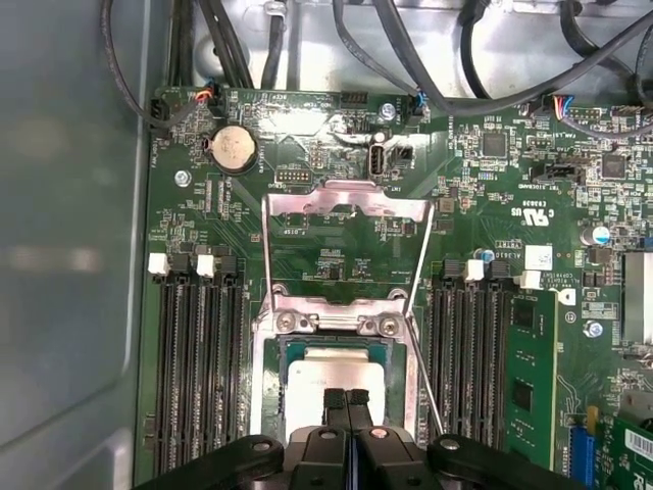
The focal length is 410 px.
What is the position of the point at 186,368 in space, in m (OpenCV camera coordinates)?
(-0.063, 0.054, 0.184)

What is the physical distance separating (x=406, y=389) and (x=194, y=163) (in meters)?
0.143

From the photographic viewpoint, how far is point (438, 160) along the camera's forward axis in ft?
0.626

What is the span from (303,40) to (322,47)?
0.011 meters

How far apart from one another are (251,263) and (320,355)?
52mm

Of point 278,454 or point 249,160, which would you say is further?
point 249,160

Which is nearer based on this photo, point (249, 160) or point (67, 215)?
point (67, 215)

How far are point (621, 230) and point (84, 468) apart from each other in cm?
25.2

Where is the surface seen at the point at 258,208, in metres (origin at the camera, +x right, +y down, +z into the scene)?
(-0.030, -0.019, 0.186)

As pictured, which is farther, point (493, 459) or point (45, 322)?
point (45, 322)

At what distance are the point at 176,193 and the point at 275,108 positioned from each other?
0.061 meters

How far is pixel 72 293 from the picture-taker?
0.138m

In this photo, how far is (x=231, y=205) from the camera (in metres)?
0.189

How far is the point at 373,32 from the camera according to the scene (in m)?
0.207

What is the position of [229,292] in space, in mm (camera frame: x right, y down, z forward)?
(-43, 20, 185)

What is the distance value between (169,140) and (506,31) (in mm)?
179

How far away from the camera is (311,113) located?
0.191 m

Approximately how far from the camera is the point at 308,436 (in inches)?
4.39

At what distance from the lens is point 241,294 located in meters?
0.186

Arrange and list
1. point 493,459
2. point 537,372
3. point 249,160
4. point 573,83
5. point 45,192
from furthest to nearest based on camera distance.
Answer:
point 573,83 > point 249,160 > point 537,372 > point 45,192 > point 493,459

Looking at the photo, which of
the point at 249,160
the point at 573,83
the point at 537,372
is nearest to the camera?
the point at 537,372

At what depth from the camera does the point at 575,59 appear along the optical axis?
206 millimetres

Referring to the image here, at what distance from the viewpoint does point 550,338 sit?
0.157m
